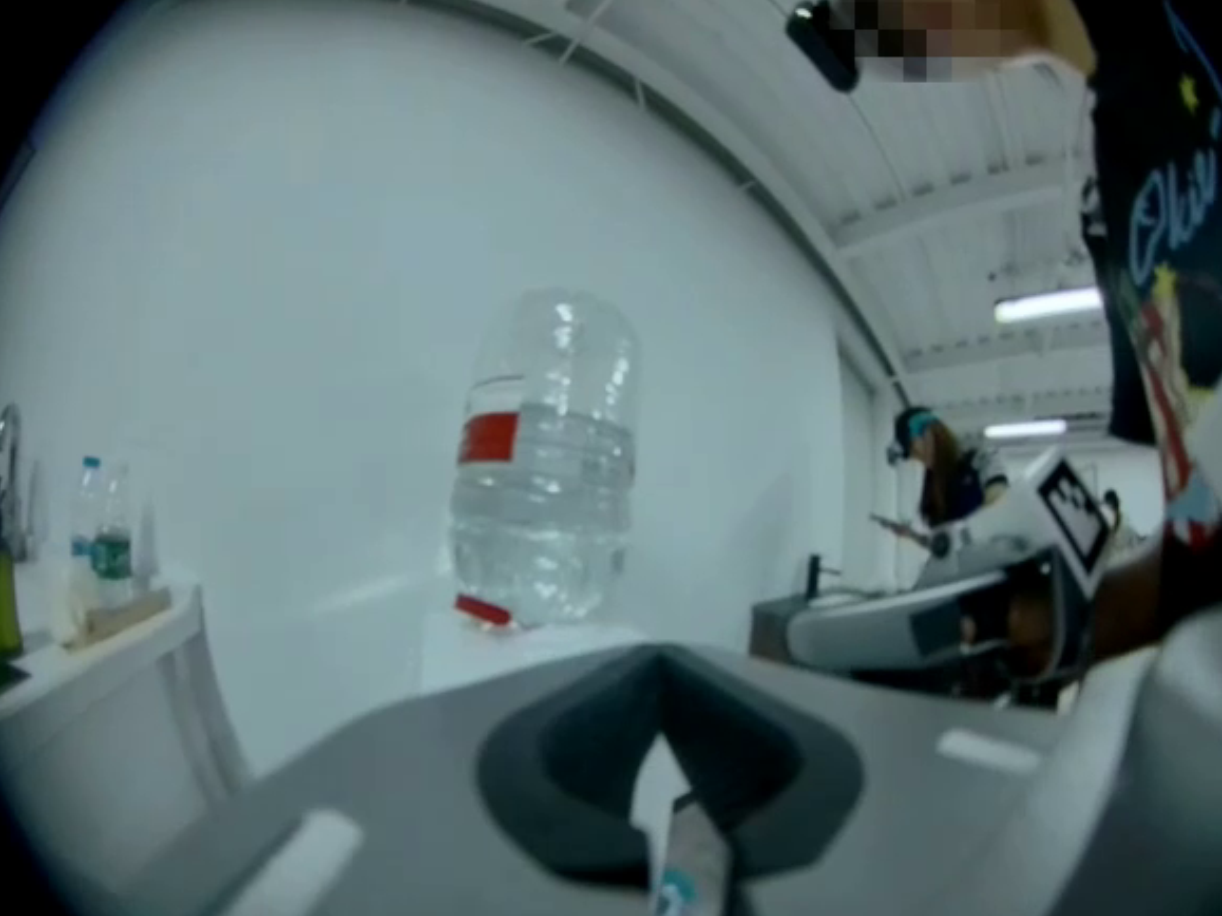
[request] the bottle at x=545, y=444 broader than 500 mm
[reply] No.
